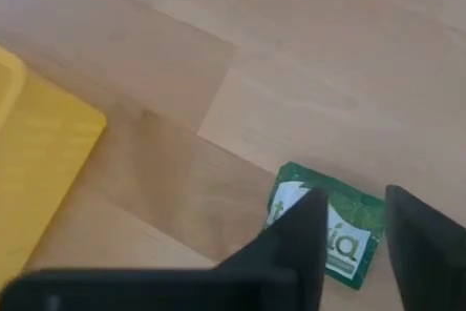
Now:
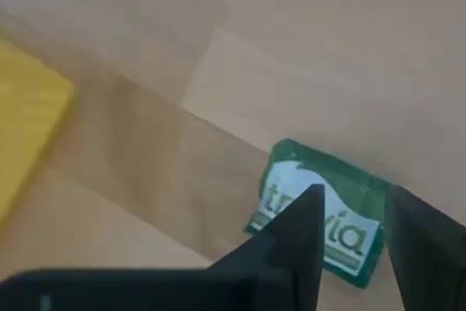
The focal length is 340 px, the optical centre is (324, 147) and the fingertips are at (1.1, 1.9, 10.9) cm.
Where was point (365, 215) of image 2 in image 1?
[358, 227]
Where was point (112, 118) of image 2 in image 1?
[138, 144]
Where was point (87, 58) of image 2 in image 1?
[117, 93]
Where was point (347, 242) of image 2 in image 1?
[343, 249]
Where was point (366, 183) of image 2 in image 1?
[359, 199]
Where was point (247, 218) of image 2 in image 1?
[256, 230]
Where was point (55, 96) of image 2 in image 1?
[91, 127]
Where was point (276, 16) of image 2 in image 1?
[279, 57]
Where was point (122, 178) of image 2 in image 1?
[145, 195]
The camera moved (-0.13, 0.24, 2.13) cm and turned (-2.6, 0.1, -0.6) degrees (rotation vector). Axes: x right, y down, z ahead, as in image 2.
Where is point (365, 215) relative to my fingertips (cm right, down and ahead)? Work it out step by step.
Match in image 1: (358, 227)
Lens distortion: small
Without the rotation = (358, 227) rotated by (2.6, -0.1, 0.6) degrees = (356, 211)
Shift in x = 356 - 365 = -9 px, too small to triangulate
Depth by eye ≈ 11.5 cm
Right of the camera = (x - centre x) · depth / focal length = (365 - 324) · 11.5 / 340 = 1.4 cm
Down from the camera = (y - centre y) · depth / focal length = (215 - 147) · 11.5 / 340 = 2.3 cm
Offset = (right, down, depth) - fingertips = (1.4, 2.3, 11.5) - (1.1, 1.9, 10.9) = (0.3, 0.4, 0.6) cm
Is that point where the fingertips would close? yes
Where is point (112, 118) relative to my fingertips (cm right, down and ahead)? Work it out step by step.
Match in image 1: (138, 144)
Lens distortion: small
Without the rotation = (138, 144) rotated by (2.6, -0.1, 0.6) degrees = (137, 127)
Shift in x = 137 - 112 = 25 px
Pixels from centre = 137 - 324 = -187 px
Depth = (focal length · move right - pixels from centre · move ahead) / shift = (340 · (-0.13) - (-187) · 2.13) / 25 = (-44.2 - (-398.31)) / 25 = 354.11 / 25 = 14.2 cm
Right of the camera = (x - centre x) · depth / focal length = (112 - 324) · 14.2 / 340 = -8.9 cm
Down from the camera = (y - centre y) · depth / focal length = (118 - 147) · 14.2 / 340 = -1.2 cm
Offset = (right, down, depth) - fingertips = (-8.9, -1.2, 14.2) - (1.1, 1.9, 10.9) = (-10.0, -3.1, 3.3) cm
Is that point where the fingertips would close? no
